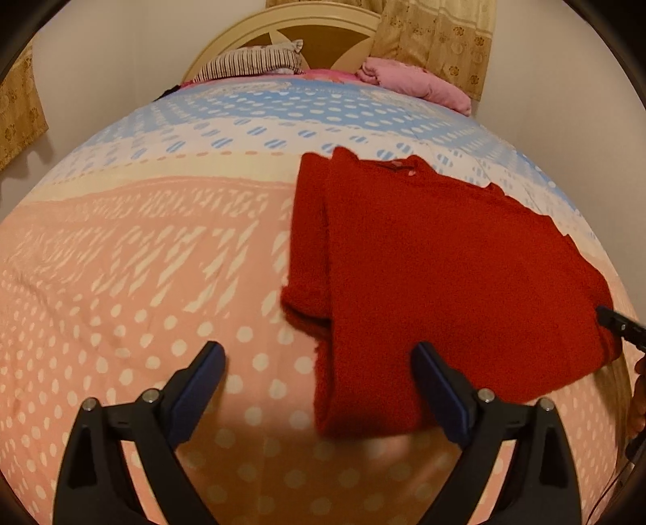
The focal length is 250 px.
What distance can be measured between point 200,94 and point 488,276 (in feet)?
3.191

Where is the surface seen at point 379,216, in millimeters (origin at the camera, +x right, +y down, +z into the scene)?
(44, -40, 161)

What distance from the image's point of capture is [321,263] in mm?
143

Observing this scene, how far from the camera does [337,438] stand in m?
0.096

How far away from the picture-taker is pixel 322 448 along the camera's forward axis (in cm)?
9.2

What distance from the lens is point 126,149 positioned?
0.296 meters

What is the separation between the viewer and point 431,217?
18.2 cm

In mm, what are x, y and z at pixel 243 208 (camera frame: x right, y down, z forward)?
(-61, -56, 197)

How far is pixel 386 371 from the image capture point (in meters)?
0.101

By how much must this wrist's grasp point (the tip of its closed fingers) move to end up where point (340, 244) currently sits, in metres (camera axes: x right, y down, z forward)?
(0.014, -0.052, 0.008)

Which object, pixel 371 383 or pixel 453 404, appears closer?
pixel 453 404

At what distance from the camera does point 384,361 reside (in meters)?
0.103

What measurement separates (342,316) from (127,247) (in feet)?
0.595

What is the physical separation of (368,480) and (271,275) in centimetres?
13.1

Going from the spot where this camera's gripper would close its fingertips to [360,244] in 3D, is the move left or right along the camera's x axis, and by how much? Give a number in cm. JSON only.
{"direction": "right", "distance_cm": 2.7}

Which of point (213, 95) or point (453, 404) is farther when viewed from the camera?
point (213, 95)

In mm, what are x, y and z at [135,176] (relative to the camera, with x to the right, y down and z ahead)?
(-226, -124, 231)

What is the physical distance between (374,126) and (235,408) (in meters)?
0.475

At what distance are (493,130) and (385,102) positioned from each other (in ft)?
5.032

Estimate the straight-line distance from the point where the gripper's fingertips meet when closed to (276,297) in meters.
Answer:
0.035

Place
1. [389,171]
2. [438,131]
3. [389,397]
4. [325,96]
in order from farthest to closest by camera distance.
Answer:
[325,96]
[438,131]
[389,171]
[389,397]

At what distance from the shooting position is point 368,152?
29.1cm

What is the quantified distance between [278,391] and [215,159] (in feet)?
0.856

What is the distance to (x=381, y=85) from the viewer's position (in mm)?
860

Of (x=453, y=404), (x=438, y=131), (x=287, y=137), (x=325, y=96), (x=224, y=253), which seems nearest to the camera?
(x=453, y=404)

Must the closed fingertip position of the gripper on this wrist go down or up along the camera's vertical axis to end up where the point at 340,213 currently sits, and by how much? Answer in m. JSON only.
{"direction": "up", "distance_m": 0.074}

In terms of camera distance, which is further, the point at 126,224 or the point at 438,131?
the point at 438,131
